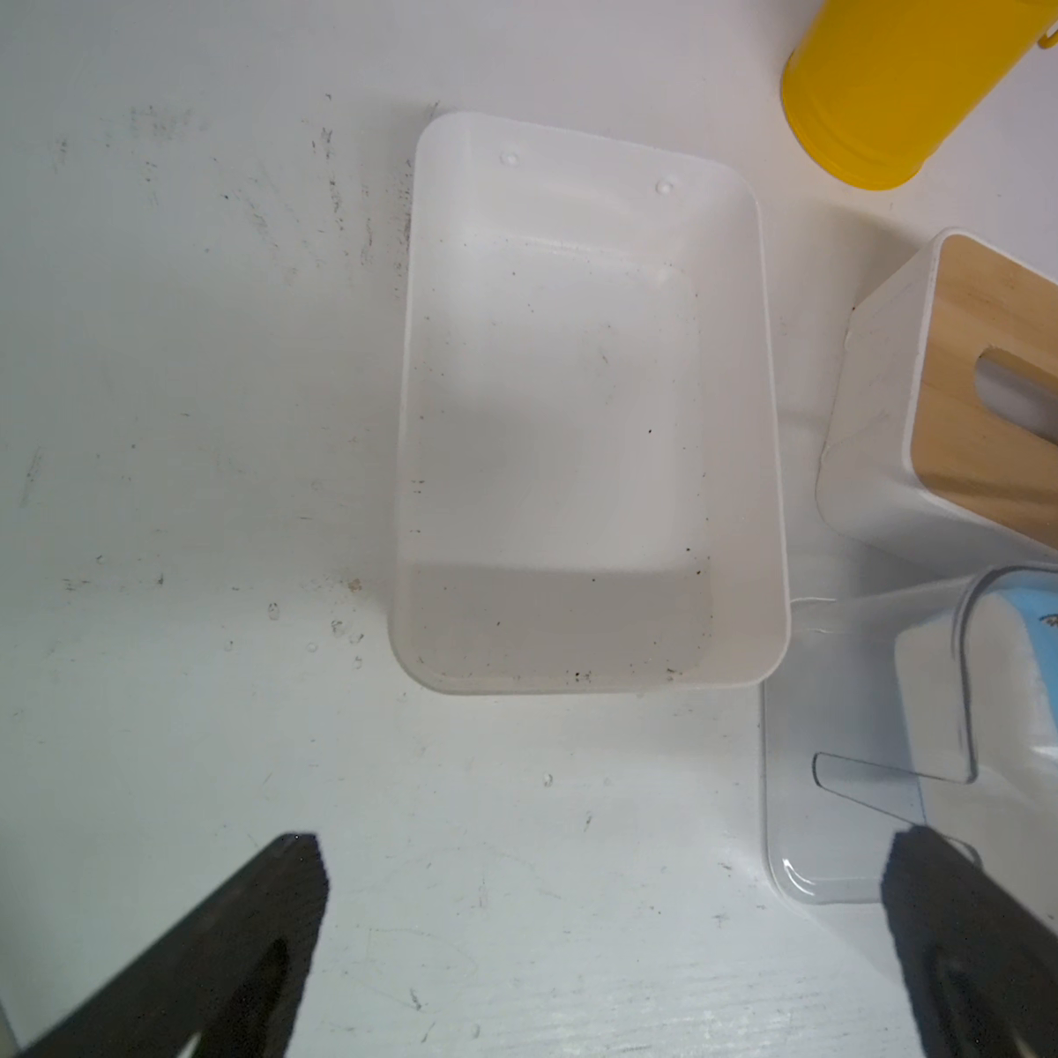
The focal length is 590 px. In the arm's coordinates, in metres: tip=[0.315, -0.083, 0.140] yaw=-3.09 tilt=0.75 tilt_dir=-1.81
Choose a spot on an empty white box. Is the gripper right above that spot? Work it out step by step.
Empty white box: at (762, 412)
Where the gripper would land: (517, 756)
Error right in the picture ≈ 0.078 m
Error up in the picture ≈ 0.112 m
Picture right, in the arm's axes = (cos(yaw), sin(yaw)) = (cos(-3.09), sin(-3.09)) = (-0.999, -0.052)
Picture up, in the arm's axes = (-sin(yaw), cos(yaw)) = (0.052, -0.999)
Move = error right × picture right + error up × picture up = 0.078 × (-0.999, -0.052) + 0.112 × (0.052, -0.999) = (-0.072, -0.116) m
Goal = tip + move = (0.315, -0.083) + (-0.072, -0.116) = (0.243, -0.199) m
Length of the move = √((-0.072)² + (-0.116)²) = 0.137 m
Lined up (within 0.02 m)? 0.137 ≥ 0.02, so no
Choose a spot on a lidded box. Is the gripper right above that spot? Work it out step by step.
Lidded box: at (871, 439)
Where the gripper would land: (517, 756)
Error right in the picture ≈ 0.136 m
Error up in the picture ≈ 0.114 m
Picture right, in the arm's axes = (cos(yaw), sin(yaw)) = (cos(-3.09), sin(-3.09)) = (-0.999, -0.052)
Picture up, in the arm's axes = (-sin(yaw), cos(yaw)) = (0.052, -0.999)
Move = error right × picture right + error up × picture up = 0.136 × (-0.999, -0.052) + 0.114 × (0.052, -0.999) = (-0.130, -0.121) m
Goal = tip + move = (0.315, -0.083) + (-0.130, -0.121) = (0.185, -0.204) m
Length of the move = √((-0.130)² + (-0.121)²) = 0.178 m
Lined up (within 0.02 m)? 0.178 ≥ 0.02, so no
